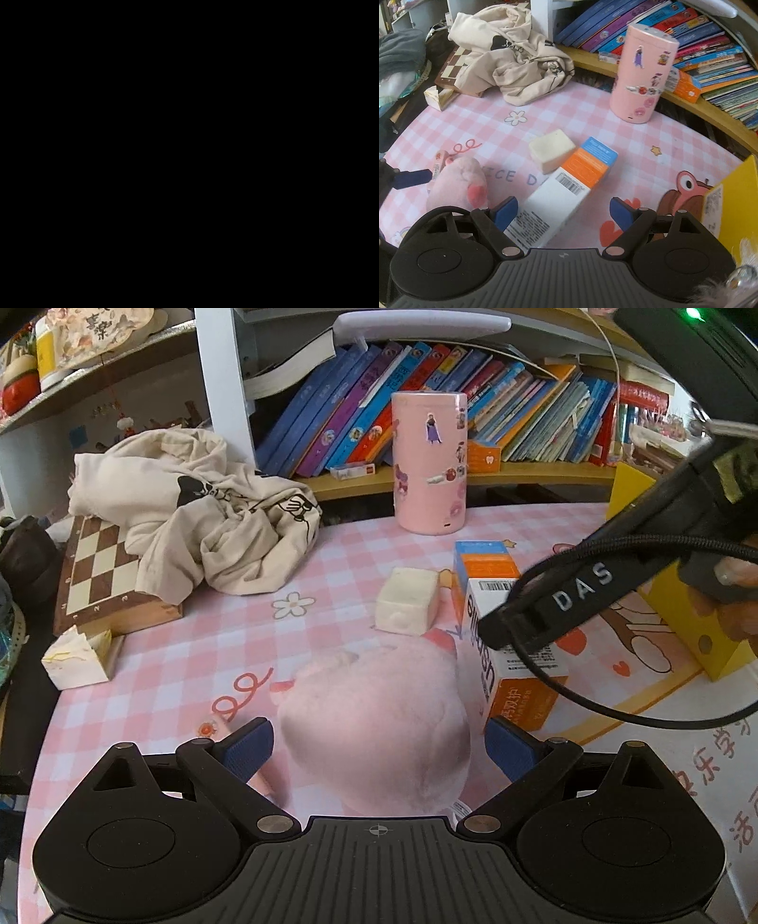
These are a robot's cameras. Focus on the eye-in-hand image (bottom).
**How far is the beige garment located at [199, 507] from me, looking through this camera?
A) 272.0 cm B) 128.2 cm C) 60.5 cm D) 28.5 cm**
D

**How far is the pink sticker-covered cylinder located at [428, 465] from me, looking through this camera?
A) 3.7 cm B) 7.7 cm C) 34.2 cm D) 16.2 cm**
C

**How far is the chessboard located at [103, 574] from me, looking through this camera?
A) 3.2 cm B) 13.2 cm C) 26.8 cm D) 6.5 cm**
C

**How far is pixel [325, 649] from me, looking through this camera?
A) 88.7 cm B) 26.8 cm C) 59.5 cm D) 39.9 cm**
B

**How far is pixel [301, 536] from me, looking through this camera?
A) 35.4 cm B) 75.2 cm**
A

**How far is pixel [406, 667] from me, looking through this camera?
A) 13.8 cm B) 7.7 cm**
A

